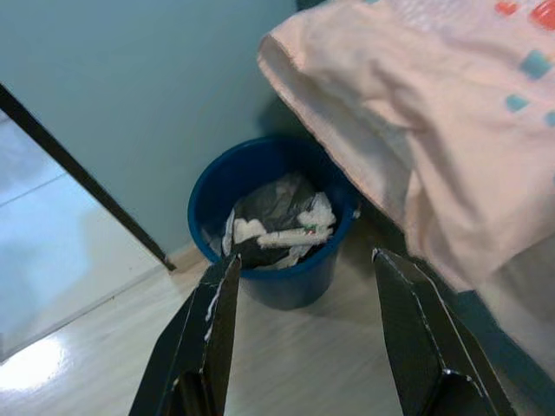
depth at the spot at pixel (30, 106) (centimeters) = 46.3
point-to-point distance the spot at pixel (82, 370)–the spot at pixel (154, 248) (centimeters) = 30.9
Euclidean the spot at pixel (182, 397)–the spot at pixel (327, 36) (centimeters) = 38.8
the spot at pixel (82, 370) vs the spot at pixel (327, 36) closest = spot at pixel (327, 36)
real distance the spot at pixel (49, 394) to the spot at pixel (319, 65) (centimeters) = 84.6
